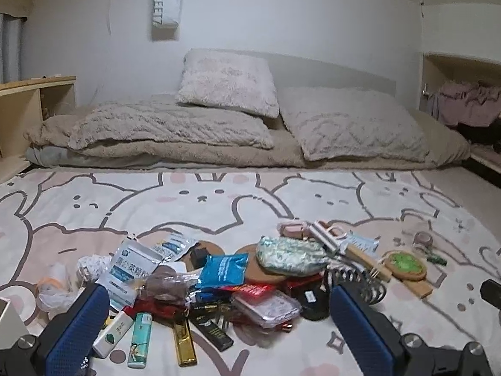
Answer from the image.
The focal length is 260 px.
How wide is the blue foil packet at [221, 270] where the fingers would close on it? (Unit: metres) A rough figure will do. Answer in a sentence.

A grasp on the blue foil packet at [221, 270] requires a jaw opening of about 0.06m.

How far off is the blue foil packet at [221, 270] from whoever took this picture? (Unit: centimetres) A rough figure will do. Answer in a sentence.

The distance from the camera to the blue foil packet at [221, 270] is 35cm.

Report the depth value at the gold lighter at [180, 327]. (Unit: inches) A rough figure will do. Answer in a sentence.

The distance between the lens and the gold lighter at [180, 327] is 12in.

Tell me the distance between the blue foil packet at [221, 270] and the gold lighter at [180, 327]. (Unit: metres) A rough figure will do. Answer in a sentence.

distance from the blue foil packet at [221, 270] to the gold lighter at [180, 327] is roughly 0.09m

